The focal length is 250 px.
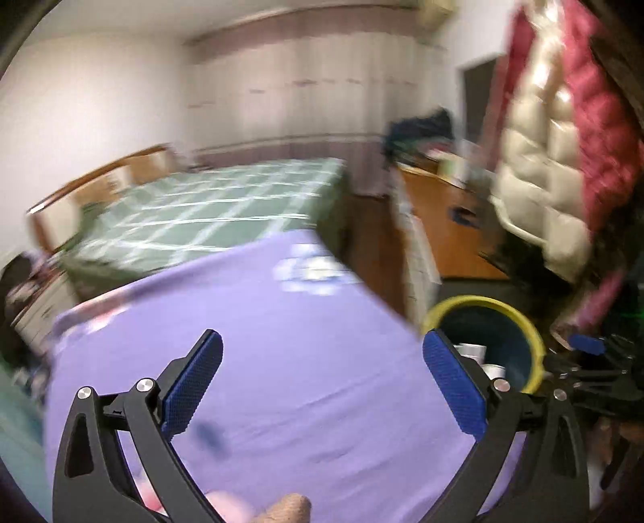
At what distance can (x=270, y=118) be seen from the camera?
2636mm

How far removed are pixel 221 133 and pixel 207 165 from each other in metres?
0.510

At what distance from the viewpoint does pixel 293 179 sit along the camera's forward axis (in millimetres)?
1587

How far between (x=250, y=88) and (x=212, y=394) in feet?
10.836

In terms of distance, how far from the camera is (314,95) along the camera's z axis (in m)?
2.405

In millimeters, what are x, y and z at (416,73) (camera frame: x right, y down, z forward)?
(1108, -2192, 2042)

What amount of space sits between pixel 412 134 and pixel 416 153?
225mm

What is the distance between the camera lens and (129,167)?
1.814m

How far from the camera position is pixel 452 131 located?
5.795 feet

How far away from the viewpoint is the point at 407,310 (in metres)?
1.389

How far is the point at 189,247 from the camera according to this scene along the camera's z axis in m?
0.915

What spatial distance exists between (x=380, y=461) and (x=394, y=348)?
0.142 m

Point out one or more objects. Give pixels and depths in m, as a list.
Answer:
- purple sheet (282,322): 0.341 m

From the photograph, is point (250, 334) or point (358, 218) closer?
point (250, 334)

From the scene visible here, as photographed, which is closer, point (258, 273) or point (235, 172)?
point (258, 273)

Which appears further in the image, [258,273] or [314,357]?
[258,273]

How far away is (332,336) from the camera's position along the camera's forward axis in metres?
0.314

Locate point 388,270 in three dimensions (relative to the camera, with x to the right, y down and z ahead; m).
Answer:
(0.499, 0.036, 1.746)
